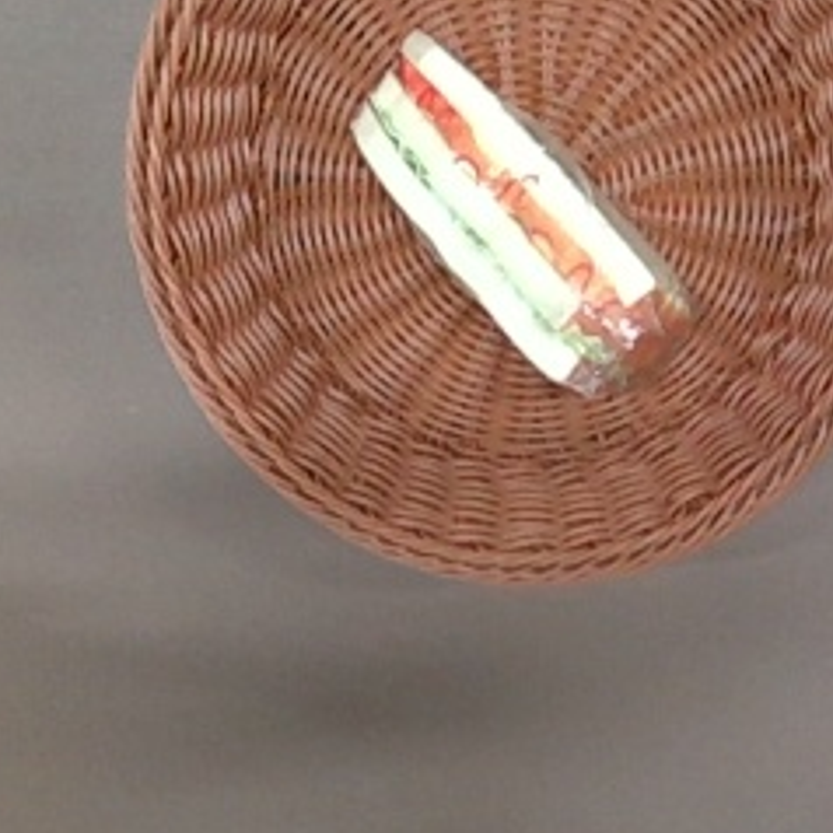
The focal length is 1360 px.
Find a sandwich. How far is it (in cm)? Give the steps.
Location: (516, 218)
Opposite edges: (452, 271), (564, 165)
Span in pixels = √((564 − 452)² + (271 − 165)²) = 154 px
Physical span ≈ 5.1 cm
Depth = focal length × physical span / span in pixels = 1360 × 5.1 / 154 = 45.0 cm
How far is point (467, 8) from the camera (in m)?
0.505
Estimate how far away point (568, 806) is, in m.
0.643
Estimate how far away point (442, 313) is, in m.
0.548
